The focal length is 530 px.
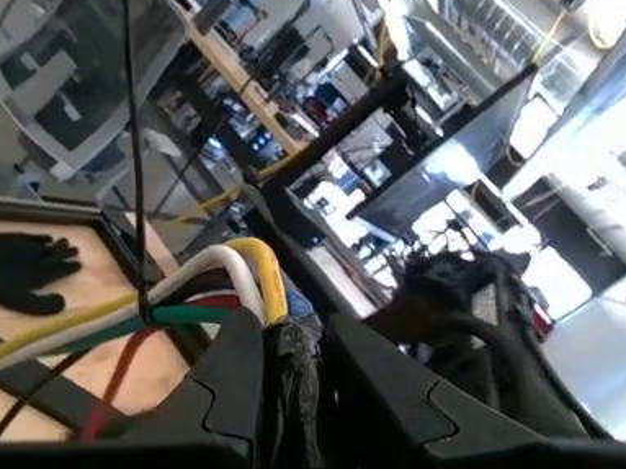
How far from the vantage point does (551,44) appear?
376.0cm

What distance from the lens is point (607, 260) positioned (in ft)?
13.955

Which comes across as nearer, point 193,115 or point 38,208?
point 38,208

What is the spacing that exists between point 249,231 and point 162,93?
227.9cm

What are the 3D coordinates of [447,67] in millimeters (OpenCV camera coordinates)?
(1041, -1315, 4360)

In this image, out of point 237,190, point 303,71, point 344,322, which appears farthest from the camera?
point 303,71

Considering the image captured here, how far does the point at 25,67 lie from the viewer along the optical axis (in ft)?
5.532

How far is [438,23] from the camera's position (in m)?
4.406

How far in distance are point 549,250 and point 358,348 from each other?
4617mm

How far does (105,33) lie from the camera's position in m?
1.725

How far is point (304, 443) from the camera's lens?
8.3cm

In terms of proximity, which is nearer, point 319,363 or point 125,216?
point 319,363

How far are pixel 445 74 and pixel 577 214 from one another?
150.1 centimetres

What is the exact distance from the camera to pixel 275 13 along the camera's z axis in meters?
4.206

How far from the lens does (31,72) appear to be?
5.539 ft

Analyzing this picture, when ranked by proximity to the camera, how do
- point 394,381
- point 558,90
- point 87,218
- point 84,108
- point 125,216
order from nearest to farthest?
point 394,381, point 87,218, point 125,216, point 84,108, point 558,90

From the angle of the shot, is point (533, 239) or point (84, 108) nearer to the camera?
point (84, 108)

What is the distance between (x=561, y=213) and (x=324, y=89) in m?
2.109

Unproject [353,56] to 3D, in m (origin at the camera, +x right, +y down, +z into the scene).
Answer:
(0.317, -1.447, 4.408)

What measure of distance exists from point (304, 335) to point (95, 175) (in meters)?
1.922

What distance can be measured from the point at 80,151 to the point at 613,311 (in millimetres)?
4153

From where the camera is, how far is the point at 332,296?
3.593ft

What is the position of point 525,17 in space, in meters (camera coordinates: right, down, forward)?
(1.422, -1.471, 3.795)
